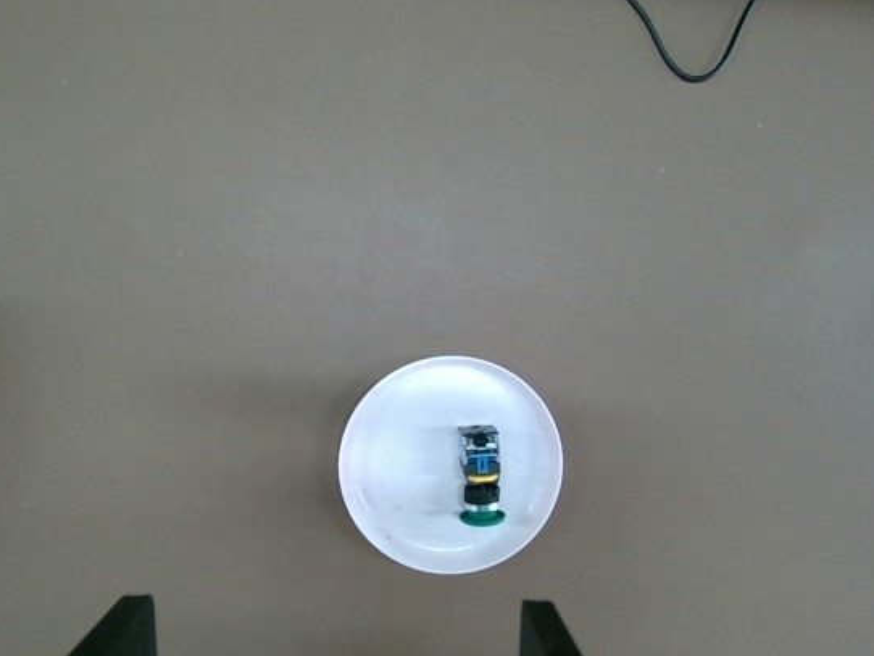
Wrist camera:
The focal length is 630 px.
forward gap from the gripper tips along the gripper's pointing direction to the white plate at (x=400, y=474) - 362 millimeters
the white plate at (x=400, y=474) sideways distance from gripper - right: 28 millimeters
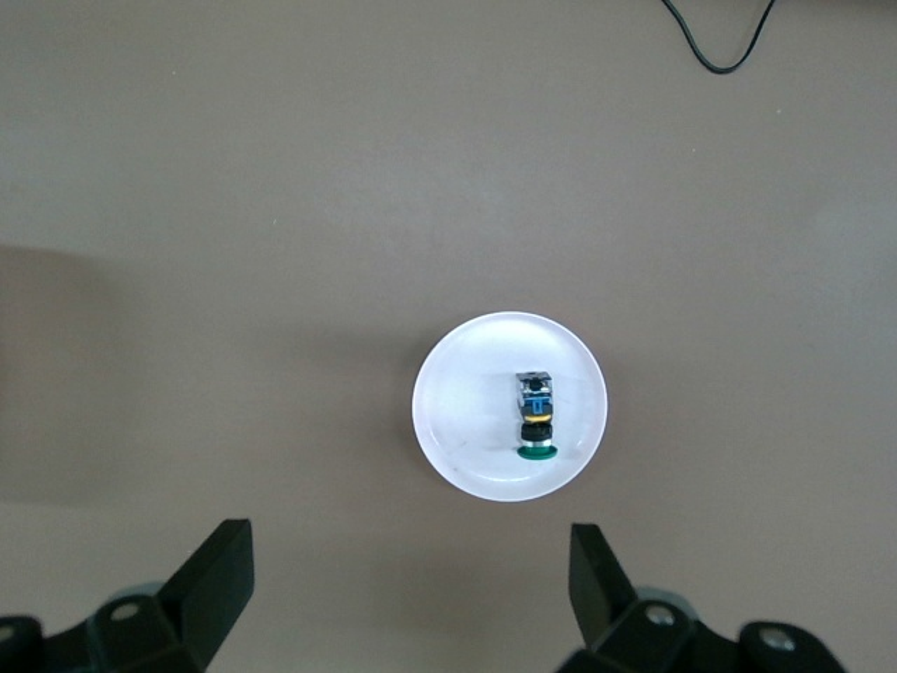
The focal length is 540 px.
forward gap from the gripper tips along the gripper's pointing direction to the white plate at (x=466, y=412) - 362 millimeters
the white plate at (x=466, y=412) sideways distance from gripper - right: 28 millimeters
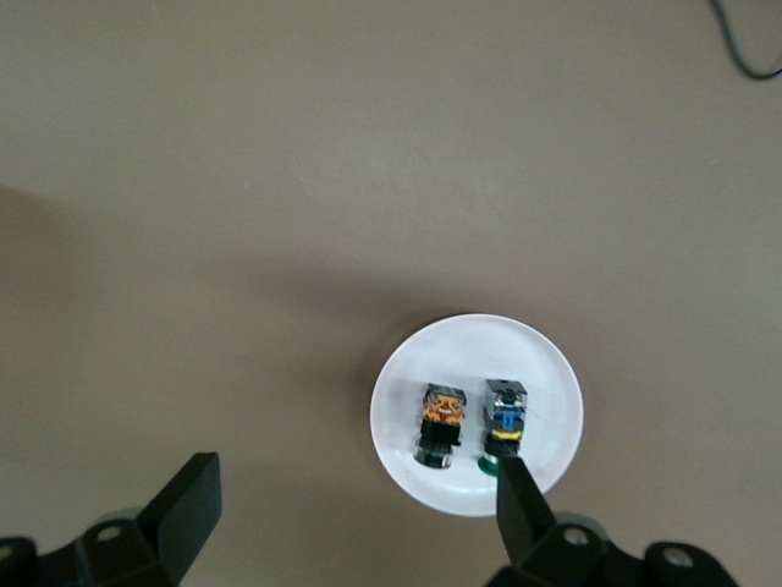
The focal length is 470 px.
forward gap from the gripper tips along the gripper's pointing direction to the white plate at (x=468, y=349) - 254 millimeters
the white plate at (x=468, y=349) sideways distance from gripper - right: 79 millimeters
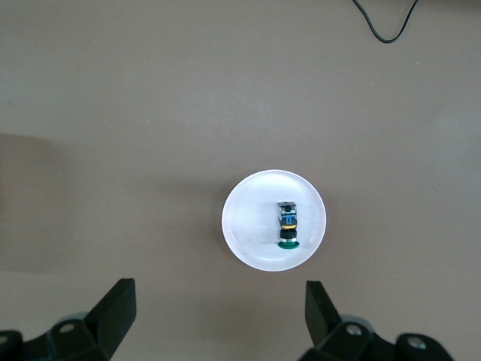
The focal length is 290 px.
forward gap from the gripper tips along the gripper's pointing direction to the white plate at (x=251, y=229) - 361 millimeters
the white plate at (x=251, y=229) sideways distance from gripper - right: 31 millimeters
